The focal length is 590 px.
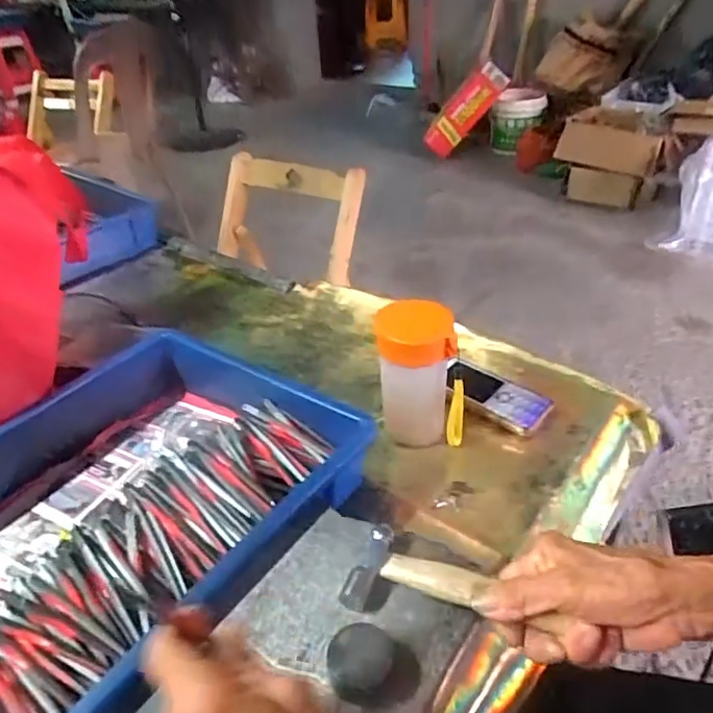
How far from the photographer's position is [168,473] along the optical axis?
472mm

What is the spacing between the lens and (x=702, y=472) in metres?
1.220

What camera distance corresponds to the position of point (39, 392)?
1.864ft

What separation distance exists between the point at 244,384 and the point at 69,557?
0.744ft

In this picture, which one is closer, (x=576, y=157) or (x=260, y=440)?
(x=260, y=440)

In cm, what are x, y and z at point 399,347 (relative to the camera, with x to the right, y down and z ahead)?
(3.7, -0.8, 50.3)

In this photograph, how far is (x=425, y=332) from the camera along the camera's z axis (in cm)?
51.0

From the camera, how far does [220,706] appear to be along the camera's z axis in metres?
0.228

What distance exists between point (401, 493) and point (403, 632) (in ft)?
0.564

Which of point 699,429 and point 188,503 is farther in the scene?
point 699,429

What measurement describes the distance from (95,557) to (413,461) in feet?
0.927

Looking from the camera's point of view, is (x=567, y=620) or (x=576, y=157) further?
(x=576, y=157)

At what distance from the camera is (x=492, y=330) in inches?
70.23

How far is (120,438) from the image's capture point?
23.75 inches

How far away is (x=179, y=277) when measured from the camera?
0.891 meters

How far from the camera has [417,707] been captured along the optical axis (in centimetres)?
33.7

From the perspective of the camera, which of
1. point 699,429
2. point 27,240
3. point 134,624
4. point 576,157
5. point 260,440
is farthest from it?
point 576,157

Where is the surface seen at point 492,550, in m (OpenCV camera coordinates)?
(0.111, 0.158, 0.483)

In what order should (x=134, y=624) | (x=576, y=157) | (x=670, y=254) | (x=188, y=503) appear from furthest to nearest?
1. (x=576, y=157)
2. (x=670, y=254)
3. (x=188, y=503)
4. (x=134, y=624)

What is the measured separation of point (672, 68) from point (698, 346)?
4.873ft

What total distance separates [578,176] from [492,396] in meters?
2.115

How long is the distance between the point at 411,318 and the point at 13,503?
0.397 metres

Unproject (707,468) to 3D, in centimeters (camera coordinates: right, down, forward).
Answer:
(72.4, 23.1, 122.6)
